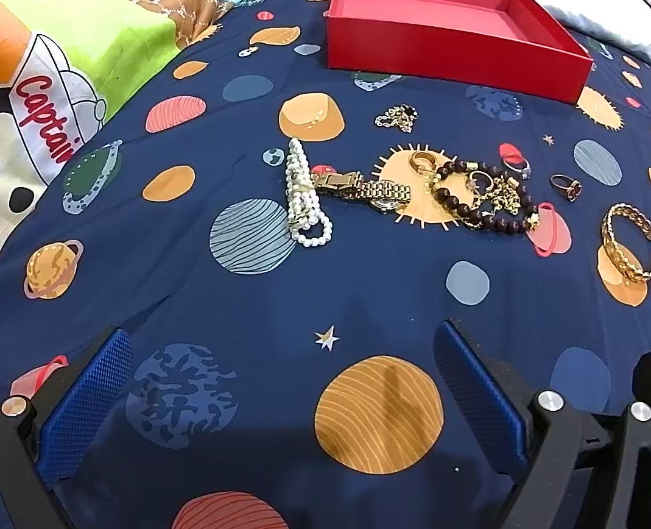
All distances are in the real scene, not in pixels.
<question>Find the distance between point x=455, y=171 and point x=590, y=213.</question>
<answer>0.104 metres.</answer>
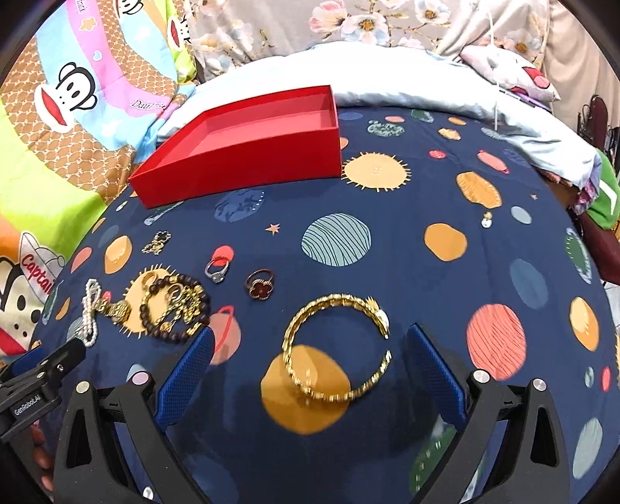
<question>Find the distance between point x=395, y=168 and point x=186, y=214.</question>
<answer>0.215 metres.</answer>
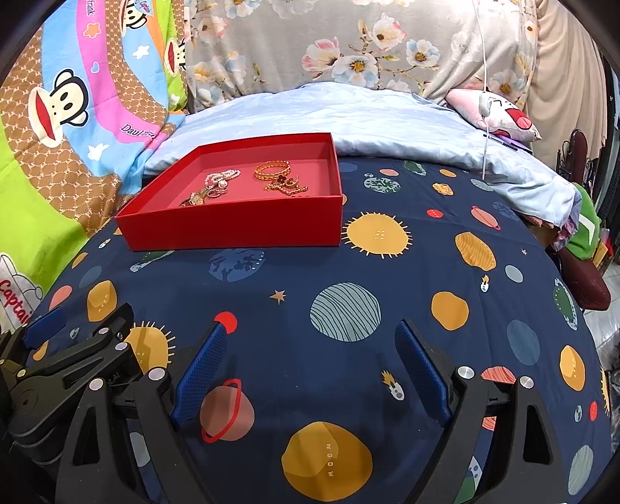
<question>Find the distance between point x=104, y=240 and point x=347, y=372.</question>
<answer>0.355 metres.</answer>
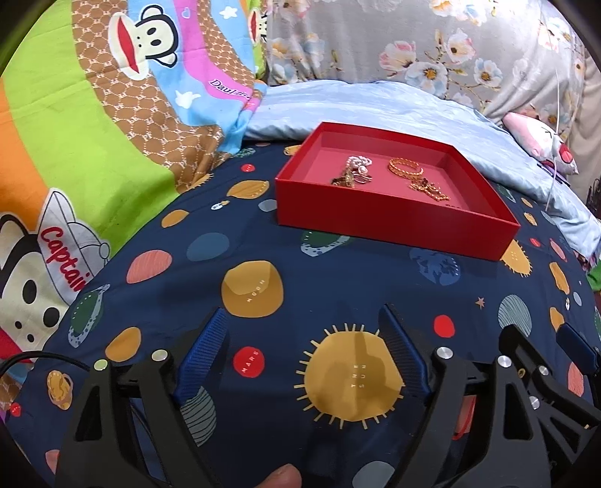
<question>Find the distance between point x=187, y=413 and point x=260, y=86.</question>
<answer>0.807 metres.</answer>
